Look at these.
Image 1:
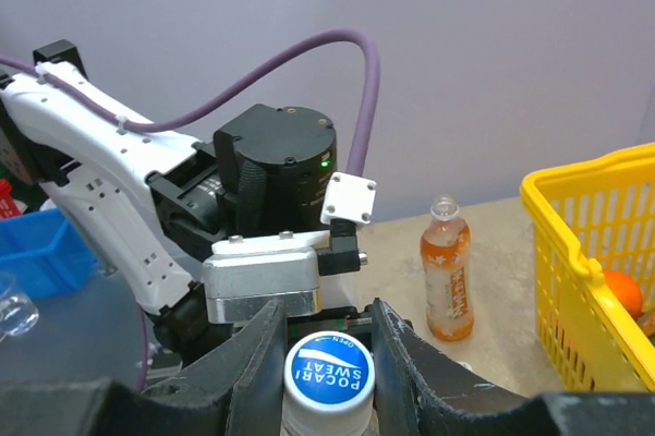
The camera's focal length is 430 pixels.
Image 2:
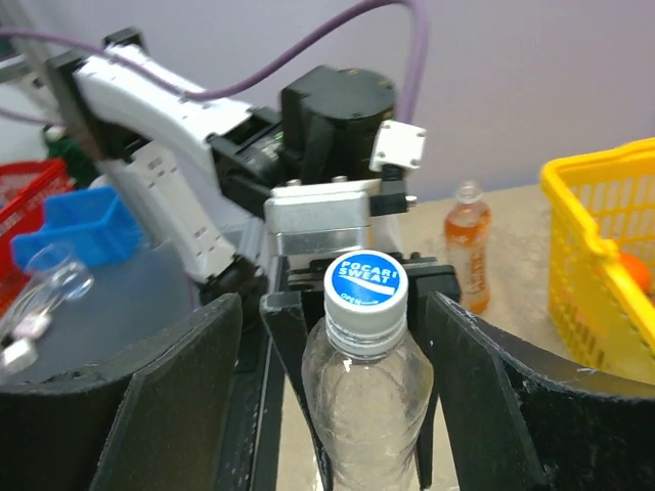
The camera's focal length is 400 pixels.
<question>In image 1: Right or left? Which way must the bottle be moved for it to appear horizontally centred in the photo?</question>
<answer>Left.</answer>
